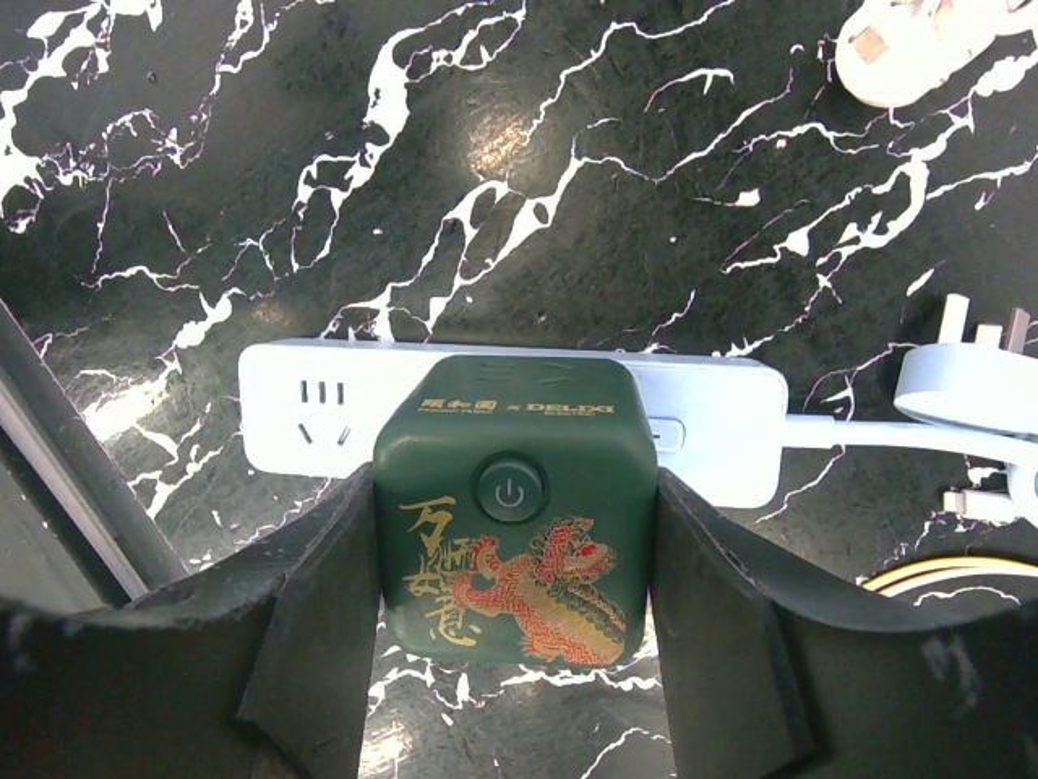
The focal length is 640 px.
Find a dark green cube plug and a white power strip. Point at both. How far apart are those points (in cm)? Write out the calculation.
Dark green cube plug: at (516, 461), depth: about 12.2 cm
White power strip: at (318, 398), depth: about 20.6 cm
Difference across the image: about 6.7 cm
Depth difference = 20.6 - 12.2 = 8.4 cm
Total distance = sqrt(difference across the image^2 + depth difference^2) = sqrt(6.7^2 + 8.4^2) = 10.7 cm
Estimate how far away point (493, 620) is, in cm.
13.1
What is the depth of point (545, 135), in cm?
20.5
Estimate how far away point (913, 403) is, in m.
0.185
